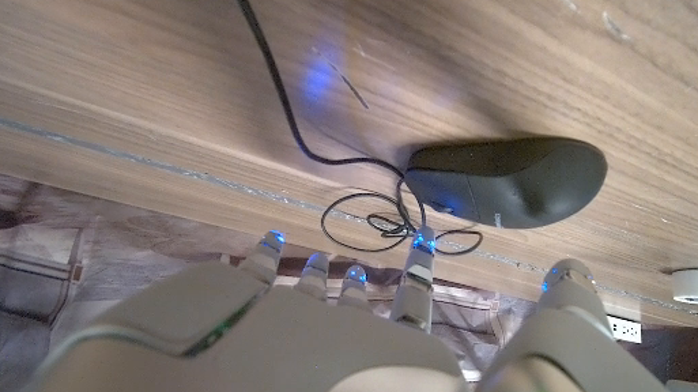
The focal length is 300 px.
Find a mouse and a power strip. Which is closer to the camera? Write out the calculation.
Mouse: at (512, 183), depth: about 15.4 cm
Power strip: at (626, 328), depth: about 74.0 cm
Compare the depths: 15.4 < 74.0
Closer: mouse
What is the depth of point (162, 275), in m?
0.453
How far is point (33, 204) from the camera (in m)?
0.442
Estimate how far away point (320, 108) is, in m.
0.157
